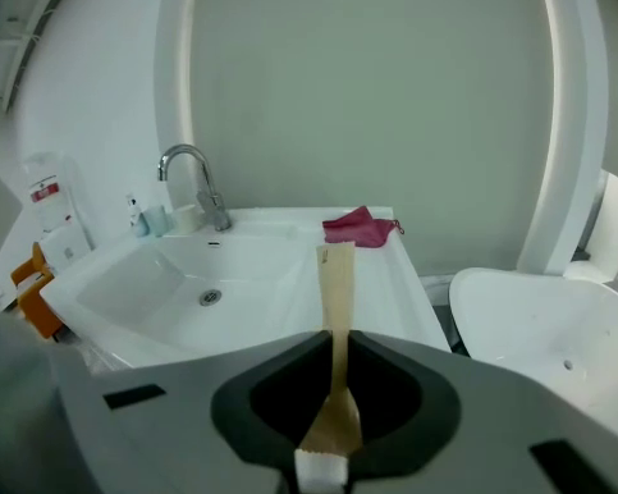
Along the viewing direction, how far away is the counter at (381, 280)? Round it. Reply in plain English. -> About 33 cm.
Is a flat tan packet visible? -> nope
How far away does the spot at (245, 266) sit from the point where this was shot? Round it. Reply in plain English. -> 56 cm from the camera.
